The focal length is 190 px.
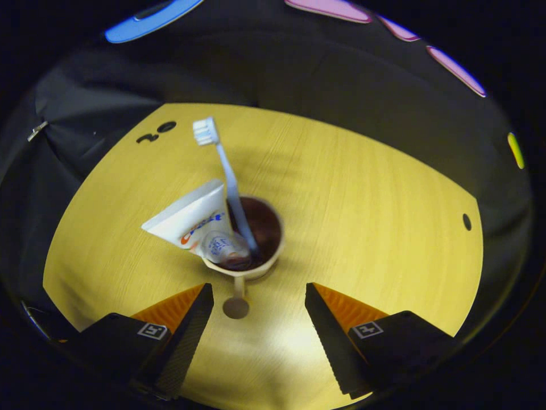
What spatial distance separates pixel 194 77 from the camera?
0.298 m

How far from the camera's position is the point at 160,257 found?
23.2 centimetres

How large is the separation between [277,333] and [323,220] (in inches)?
7.99

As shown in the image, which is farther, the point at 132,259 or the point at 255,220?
the point at 132,259

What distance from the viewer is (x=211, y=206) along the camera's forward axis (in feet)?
0.298

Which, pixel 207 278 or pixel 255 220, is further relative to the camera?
pixel 207 278

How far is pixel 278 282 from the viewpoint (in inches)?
8.97

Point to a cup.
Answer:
[256,250]

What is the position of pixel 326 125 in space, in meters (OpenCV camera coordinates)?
(0.131, -0.213, 0.385)

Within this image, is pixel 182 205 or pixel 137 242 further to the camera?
pixel 137 242

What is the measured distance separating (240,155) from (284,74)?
0.206 metres

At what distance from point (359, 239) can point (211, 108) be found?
1.581 feet

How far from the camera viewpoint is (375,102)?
0.842 feet

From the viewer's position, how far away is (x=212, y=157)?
0.324 metres

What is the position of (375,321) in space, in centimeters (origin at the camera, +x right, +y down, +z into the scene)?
(5.9, 7.1, 6.9)

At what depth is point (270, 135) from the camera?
0.358m

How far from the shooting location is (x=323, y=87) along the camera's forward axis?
0.889 ft

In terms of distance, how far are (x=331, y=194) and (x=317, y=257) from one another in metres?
0.121

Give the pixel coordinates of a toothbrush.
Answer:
(225,171)
